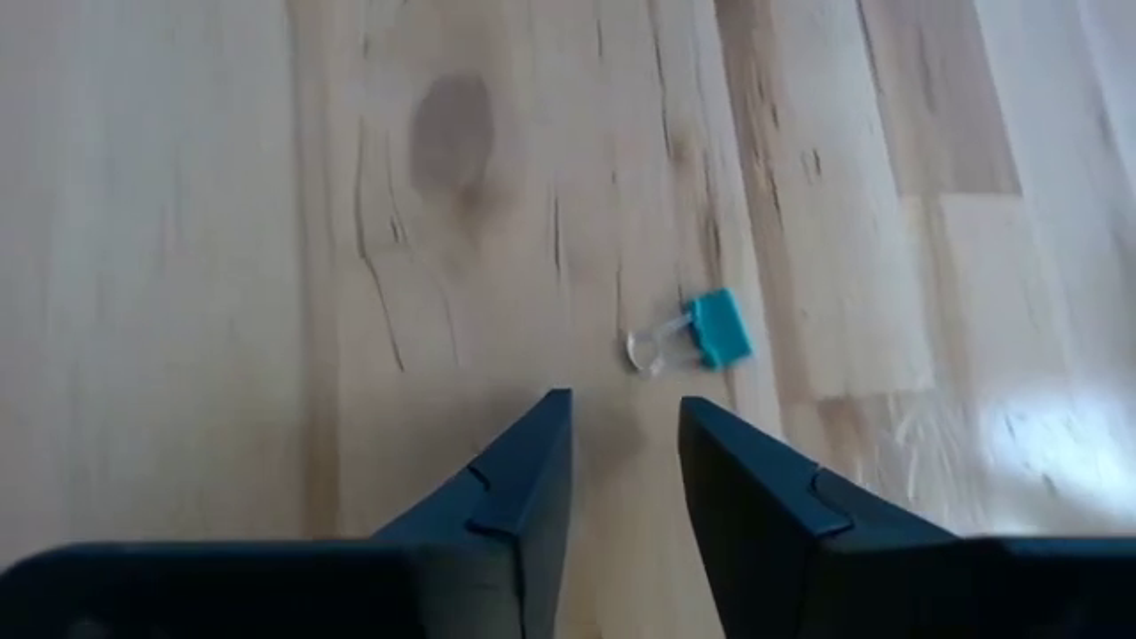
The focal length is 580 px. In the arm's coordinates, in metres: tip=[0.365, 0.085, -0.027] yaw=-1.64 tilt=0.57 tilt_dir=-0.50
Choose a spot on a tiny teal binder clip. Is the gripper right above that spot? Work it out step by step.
Tiny teal binder clip: at (712, 318)
Where the gripper would land: (625, 417)
Error right in the image: about 0.018 m
Error up in the image: about 0.020 m
Image right, in the arm's axes = (cos(yaw), sin(yaw)) = (cos(-1.64), sin(-1.64)) = (-0.069, -0.998)
Image up, in the arm's axes = (-sin(yaw), cos(yaw)) = (0.998, -0.069)
Move = error right * image right + error up * image up = 0.018 * (-0.069, -0.998) + 0.020 * (0.998, -0.069) = (0.019, -0.019) m
Target = tip + move = (0.365, 0.085) + (0.019, -0.019) = (0.384, 0.066) m
Distance to move = sqrt(0.019^2 + (-0.019)^2) = 0.027 m
Lined up (within 0.02 m)? 0.027 >= 0.02, so no
